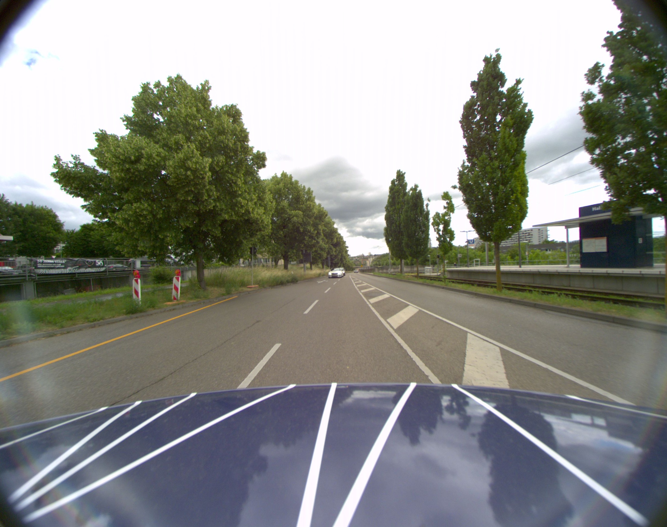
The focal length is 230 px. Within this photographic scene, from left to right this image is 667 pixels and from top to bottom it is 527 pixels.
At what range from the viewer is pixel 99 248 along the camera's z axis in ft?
173

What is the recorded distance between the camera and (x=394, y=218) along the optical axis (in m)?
26.4

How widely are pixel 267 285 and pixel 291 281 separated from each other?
10.4 feet

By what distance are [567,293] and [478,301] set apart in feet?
21.8

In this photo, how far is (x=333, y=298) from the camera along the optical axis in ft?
38.7

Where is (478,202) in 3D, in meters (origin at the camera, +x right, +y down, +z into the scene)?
(6.70, -2.97, 10.90)

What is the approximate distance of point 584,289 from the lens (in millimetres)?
12902

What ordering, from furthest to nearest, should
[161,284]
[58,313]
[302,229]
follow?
[302,229], [161,284], [58,313]

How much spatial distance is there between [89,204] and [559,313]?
1727 centimetres

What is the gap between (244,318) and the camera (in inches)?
310

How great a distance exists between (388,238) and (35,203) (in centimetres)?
6539

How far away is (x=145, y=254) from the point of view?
11.2m

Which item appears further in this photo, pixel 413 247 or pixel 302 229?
pixel 302 229

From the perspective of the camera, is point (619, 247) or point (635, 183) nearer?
point (635, 183)

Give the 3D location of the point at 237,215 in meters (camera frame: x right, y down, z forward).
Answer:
(-4.65, -2.42, 11.15)

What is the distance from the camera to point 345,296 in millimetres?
13051

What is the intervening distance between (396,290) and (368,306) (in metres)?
5.71

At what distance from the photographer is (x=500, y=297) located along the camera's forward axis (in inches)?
381

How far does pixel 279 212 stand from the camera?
24.3 meters

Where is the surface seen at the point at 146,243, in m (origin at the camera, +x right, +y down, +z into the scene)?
(-8.31, -1.01, 10.31)

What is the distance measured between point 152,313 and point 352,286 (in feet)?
43.0

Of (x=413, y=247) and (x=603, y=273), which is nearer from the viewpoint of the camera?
(x=603, y=273)

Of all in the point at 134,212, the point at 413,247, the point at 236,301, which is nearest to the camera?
the point at 134,212
